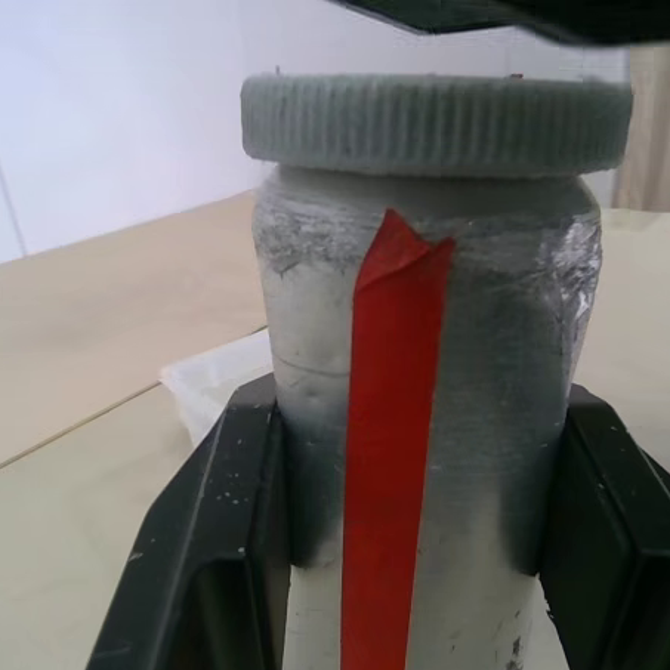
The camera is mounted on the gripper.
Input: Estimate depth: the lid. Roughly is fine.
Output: Approx. 2 inches.
